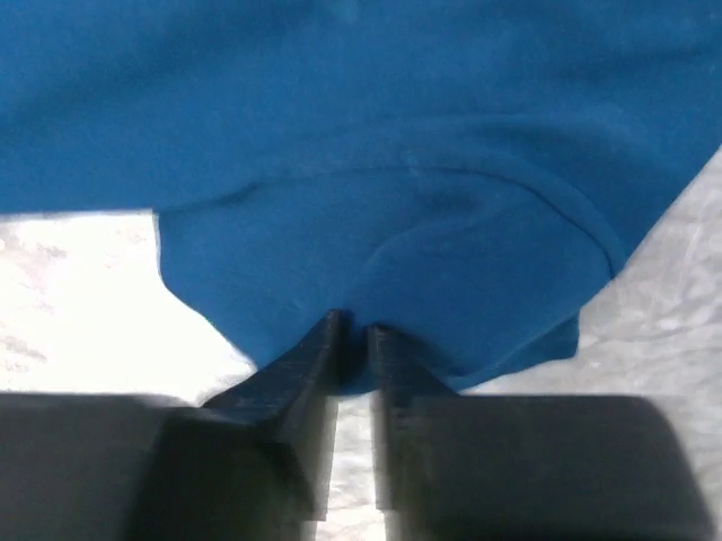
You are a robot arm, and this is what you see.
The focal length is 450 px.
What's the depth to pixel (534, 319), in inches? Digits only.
6.9
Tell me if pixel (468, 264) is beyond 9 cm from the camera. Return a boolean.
true
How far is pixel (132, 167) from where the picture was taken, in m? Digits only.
0.171
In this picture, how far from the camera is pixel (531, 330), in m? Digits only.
0.176
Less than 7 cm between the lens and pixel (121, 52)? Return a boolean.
false
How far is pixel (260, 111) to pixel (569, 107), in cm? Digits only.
11.7
